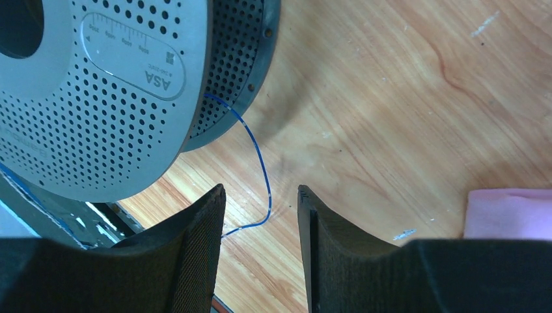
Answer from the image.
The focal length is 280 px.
Is the claim 'the pink cloth at (508,214) is not on the left side of the photo' correct?
Answer:
yes
In a right-to-left scan of the image, is the perforated dark grey spool at (92,135) met before or after the midpoint?
Answer:
after
